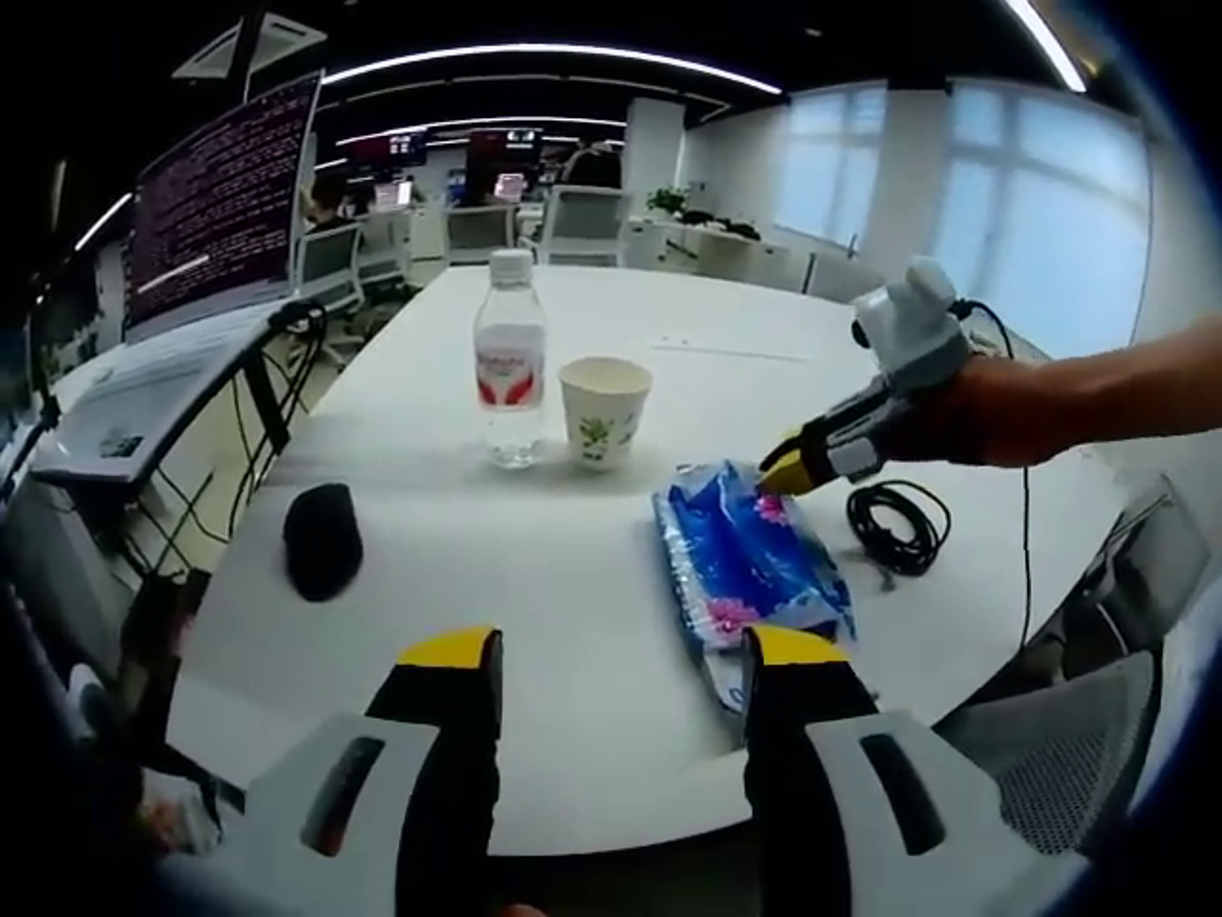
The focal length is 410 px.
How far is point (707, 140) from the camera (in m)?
4.995
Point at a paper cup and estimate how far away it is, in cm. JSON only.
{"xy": [608, 405], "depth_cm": 30.2}
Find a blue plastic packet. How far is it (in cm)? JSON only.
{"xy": [745, 562], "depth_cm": 24.2}
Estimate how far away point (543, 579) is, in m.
0.253
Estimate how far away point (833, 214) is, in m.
2.877
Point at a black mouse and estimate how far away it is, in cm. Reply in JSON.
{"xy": [325, 549], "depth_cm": 21.9}
